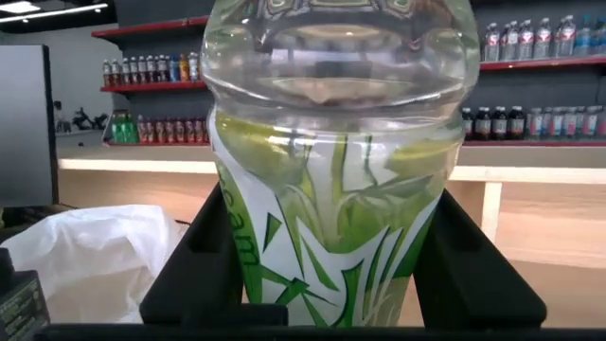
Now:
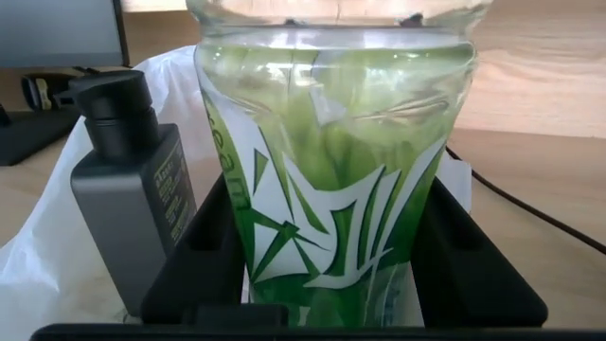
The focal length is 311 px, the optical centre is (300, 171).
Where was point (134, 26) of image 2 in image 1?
hidden
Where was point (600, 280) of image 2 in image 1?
out of view
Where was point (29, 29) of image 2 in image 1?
out of view
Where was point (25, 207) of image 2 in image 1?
out of view
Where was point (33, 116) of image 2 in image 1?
out of view
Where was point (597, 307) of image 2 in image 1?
out of view
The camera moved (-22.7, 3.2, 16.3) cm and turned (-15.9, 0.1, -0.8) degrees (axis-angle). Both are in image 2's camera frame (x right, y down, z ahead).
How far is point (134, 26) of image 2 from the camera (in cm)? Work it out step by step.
Same point in image 1: hidden, so can't triangulate
Depth ≈ 50.1 cm
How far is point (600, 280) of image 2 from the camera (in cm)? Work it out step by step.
Same point in image 1: out of view, so can't triangulate
Depth ≈ 19.1 cm
